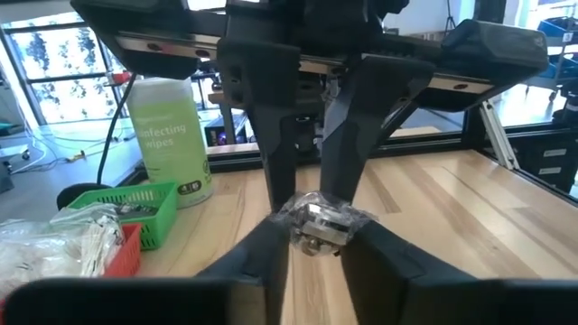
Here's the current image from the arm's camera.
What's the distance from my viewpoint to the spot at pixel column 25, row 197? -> About 269.7 cm from the camera.
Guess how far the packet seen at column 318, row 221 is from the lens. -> About 9.1 cm from the camera.
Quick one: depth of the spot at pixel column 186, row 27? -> Close to 12.1 cm.
